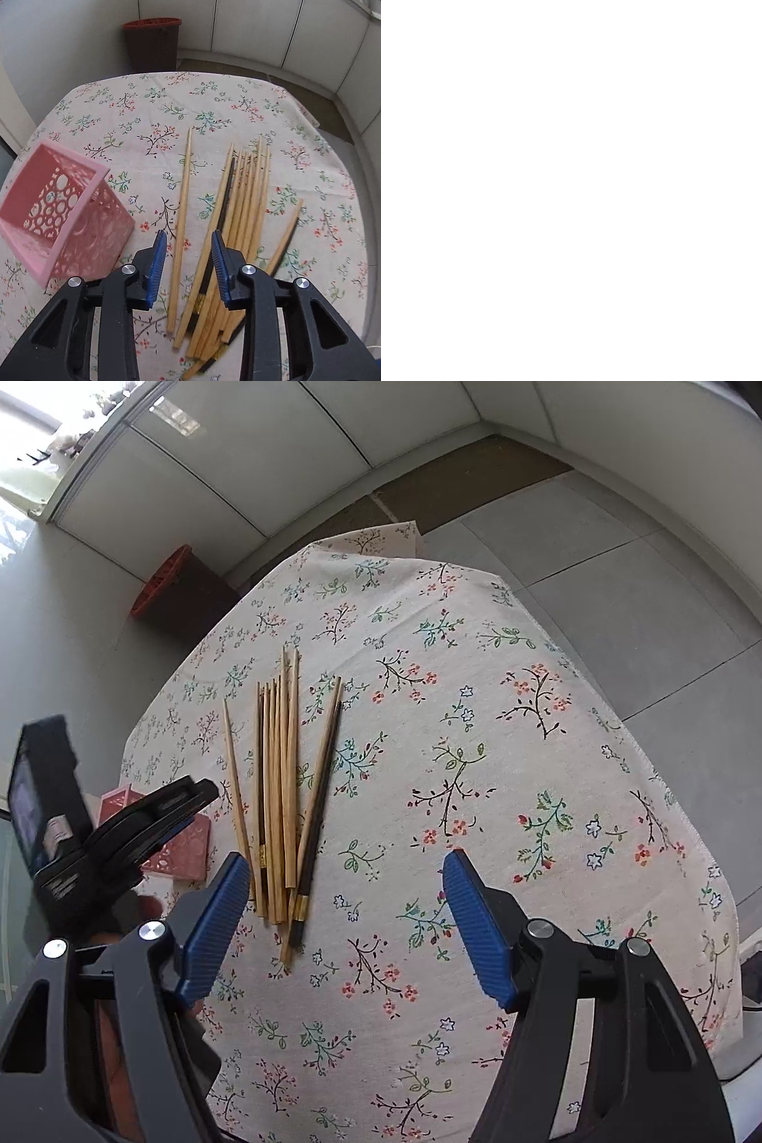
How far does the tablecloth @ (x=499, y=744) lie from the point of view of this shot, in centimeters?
22.3 cm
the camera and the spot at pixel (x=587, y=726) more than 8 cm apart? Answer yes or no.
yes
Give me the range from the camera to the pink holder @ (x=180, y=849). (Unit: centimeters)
29.8 cm
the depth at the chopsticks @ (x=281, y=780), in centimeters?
30.0 cm
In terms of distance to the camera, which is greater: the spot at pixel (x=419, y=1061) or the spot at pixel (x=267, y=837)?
the spot at pixel (x=267, y=837)
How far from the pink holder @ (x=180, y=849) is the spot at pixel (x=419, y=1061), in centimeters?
27.4 cm
